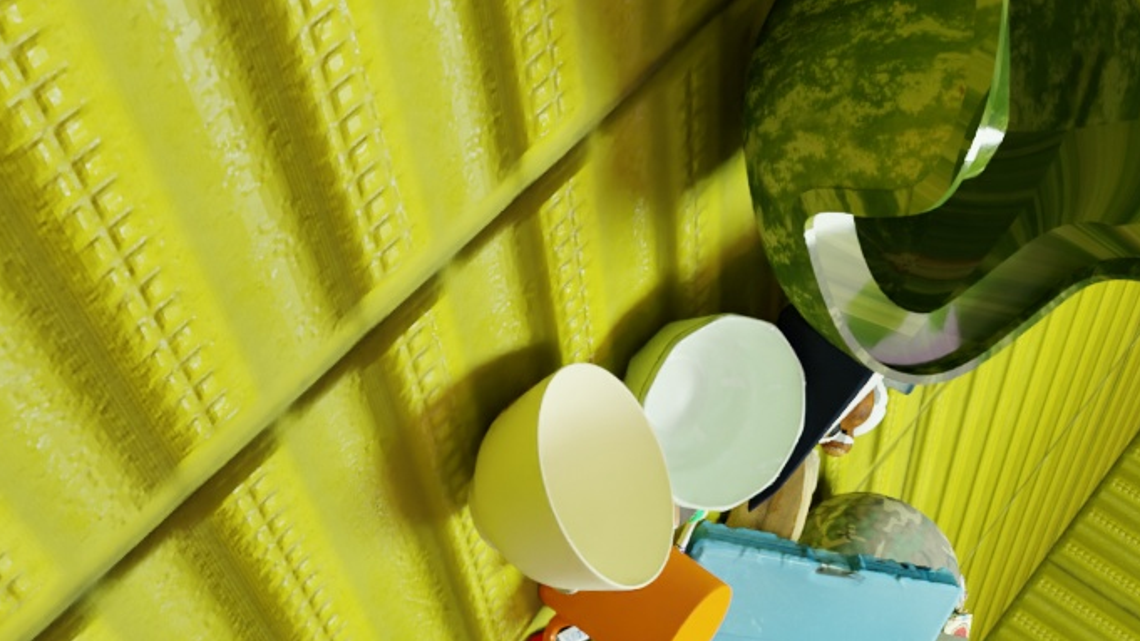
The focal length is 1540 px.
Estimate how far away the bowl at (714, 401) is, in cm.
90.2
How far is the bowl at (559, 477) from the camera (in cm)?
79.1
